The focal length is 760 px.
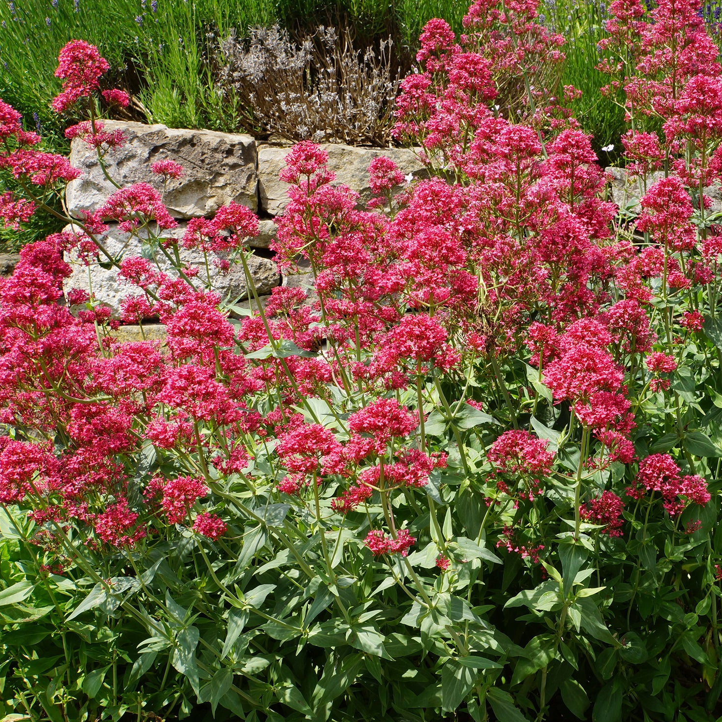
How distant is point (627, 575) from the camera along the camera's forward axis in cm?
318

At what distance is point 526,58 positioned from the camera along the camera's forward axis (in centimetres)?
510

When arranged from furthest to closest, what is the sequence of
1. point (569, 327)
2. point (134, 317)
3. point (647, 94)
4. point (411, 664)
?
point (647, 94)
point (134, 317)
point (411, 664)
point (569, 327)

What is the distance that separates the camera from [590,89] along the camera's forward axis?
6.69 metres

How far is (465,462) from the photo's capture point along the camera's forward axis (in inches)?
112

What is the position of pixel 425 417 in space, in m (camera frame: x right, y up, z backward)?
(0.24, -0.21, -2.80)

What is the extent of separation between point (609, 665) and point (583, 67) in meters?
5.62

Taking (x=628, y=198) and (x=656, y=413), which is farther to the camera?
(x=628, y=198)

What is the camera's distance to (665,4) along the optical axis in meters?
3.72

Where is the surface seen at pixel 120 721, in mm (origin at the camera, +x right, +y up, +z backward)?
(-1025, -1539, -3201)

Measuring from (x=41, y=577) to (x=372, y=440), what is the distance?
154 centimetres

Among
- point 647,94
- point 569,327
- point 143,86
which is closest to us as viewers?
point 569,327

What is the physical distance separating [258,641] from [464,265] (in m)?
1.72

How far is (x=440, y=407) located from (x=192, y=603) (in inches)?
45.2

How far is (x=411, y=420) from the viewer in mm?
2360

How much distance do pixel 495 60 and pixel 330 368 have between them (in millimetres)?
2617

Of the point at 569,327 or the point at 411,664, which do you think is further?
the point at 411,664

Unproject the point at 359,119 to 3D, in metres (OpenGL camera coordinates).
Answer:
(-0.02, 2.08, -6.53)

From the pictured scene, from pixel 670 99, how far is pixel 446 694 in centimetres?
294

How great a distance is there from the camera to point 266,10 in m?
6.95

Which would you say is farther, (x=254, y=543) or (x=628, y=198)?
(x=628, y=198)

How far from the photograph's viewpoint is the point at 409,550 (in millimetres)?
3046

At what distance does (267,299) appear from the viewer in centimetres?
572
